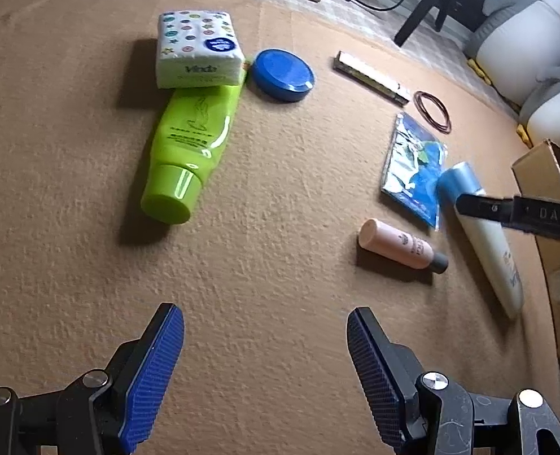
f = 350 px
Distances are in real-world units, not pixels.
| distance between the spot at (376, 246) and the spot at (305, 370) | 0.09 m |
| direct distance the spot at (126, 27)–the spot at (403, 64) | 0.31 m |
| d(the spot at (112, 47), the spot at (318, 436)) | 0.29 m |
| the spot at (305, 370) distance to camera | 0.18 m |
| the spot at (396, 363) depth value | 0.08 m |
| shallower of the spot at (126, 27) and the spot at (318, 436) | the spot at (318, 436) |
